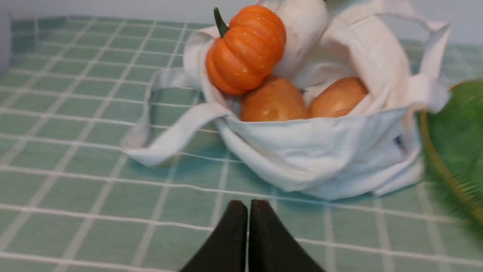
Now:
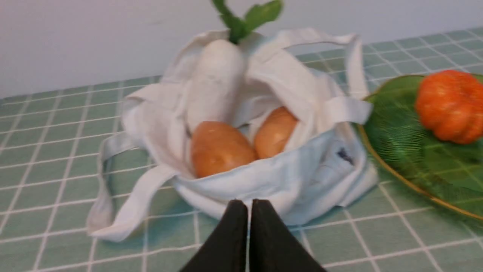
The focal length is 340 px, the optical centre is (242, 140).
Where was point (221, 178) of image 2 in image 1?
[273, 128]
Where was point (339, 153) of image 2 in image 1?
[395, 139]
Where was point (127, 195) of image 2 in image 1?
[165, 127]
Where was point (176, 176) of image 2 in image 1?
[225, 116]
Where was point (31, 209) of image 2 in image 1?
[71, 116]
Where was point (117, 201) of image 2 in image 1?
[155, 130]
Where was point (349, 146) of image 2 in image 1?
[406, 136]
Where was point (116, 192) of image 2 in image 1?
[156, 122]
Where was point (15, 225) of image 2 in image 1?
[52, 126]
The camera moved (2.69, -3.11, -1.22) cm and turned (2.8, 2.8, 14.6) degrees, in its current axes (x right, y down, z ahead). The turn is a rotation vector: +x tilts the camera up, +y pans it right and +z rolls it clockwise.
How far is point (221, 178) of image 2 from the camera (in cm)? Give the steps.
Same point in image 1: (273, 128)
Lens distortion: small
Without the rotation = (273, 128) rotated by (-2.8, -2.8, -14.6) degrees = (255, 139)
Disparity in y = 139 - 178 = -39 px
Pixels from centre = 139 - 140 = -1 px
Depth = (focal length * move down - pixels from centre * move ahead) / disparity = (340 * (-3.11) - (-1) * (-1.22)) / (-39) = (-1057.4 - 1.22) / (-39) = -1058.62 / (-39) = 27.1 cm
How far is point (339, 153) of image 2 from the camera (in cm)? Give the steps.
Same point in image 1: (395, 139)
Lens distortion: small
Without the rotation = (395, 139) rotated by (-2.8, -2.8, -14.6) degrees = (372, 120)
Disparity in x = 372 - 339 = 33 px
Pixels from centre = 372 - 242 = 130 px
Depth = (focal length * move right - pixels from centre * move ahead) / disparity = (340 * 2.69 - 130 * (-1.22)) / 33 = (914.6 - (-158.6)) / 33 = 1073.2 / 33 = 32.5 cm
